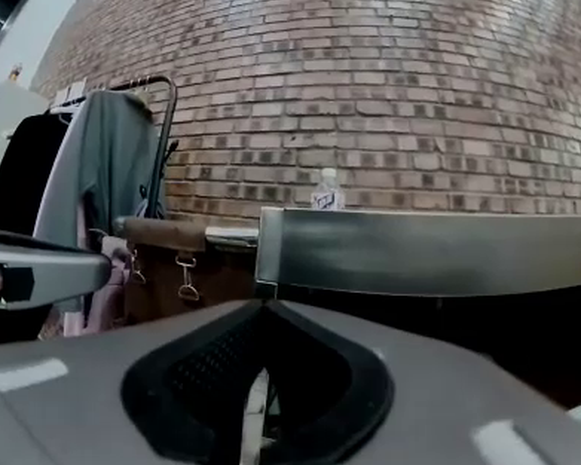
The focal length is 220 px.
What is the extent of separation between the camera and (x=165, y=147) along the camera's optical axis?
1.770 feet

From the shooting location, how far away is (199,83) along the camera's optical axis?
0.753 m

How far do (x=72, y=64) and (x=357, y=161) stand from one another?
2.144m

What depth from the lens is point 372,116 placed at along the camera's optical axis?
658 millimetres

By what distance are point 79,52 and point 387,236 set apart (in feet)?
7.451

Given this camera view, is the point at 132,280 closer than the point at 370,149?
Yes

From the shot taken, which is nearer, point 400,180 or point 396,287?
point 396,287

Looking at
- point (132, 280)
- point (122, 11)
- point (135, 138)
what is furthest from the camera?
point (122, 11)

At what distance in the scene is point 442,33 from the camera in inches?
23.60

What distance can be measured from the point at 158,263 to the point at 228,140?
58.4 cm

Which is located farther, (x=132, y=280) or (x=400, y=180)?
(x=400, y=180)

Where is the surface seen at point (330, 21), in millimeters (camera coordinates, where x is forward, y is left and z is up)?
(666, -190, 843)

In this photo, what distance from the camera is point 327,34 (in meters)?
0.670

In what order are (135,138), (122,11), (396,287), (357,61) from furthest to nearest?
(122,11), (357,61), (135,138), (396,287)

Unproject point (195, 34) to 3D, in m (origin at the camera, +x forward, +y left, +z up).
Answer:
(0.757, 0.450, 0.939)

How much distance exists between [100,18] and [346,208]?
2.339 m

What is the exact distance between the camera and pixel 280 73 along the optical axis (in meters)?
0.702

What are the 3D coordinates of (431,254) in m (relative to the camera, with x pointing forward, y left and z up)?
(0.196, -0.130, -0.024)

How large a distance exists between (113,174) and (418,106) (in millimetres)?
962

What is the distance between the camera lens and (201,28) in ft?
2.470

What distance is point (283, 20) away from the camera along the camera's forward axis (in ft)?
2.277

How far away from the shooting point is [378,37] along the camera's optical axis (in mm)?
642

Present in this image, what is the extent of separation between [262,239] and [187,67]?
99.9cm
